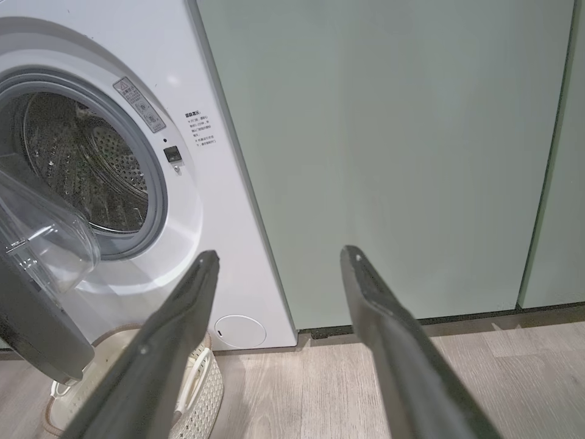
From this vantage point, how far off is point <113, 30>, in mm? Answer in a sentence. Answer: The range from the camera to point <113, 30> is 343 mm.
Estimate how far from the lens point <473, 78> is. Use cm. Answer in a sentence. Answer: From where the picture was taken, point <473, 78> is about 35.5 cm away.
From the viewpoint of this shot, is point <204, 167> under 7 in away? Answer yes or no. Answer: no
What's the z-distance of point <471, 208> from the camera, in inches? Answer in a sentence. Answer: Point <471, 208> sits 17.6 in from the camera.
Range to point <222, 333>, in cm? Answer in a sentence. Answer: Point <222, 333> appears at a camera distance of 63.1 cm.
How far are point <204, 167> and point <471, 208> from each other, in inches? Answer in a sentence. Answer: The distance from point <204, 167> to point <471, 208> is 15.7 in.
